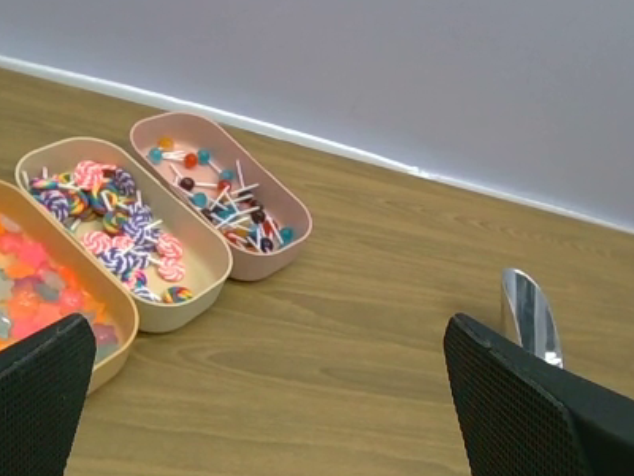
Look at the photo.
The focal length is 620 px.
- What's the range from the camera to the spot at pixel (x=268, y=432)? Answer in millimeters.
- Approximately 456 mm.
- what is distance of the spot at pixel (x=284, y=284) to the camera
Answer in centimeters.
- Estimated at 56.6 cm.
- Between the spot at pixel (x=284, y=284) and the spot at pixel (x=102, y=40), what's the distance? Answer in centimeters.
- approx 33.3 cm
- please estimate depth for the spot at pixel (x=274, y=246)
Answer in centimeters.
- Looks like 57.6 cm.
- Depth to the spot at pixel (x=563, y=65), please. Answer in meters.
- Depth: 0.718 m.
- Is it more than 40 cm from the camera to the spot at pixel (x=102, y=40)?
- yep
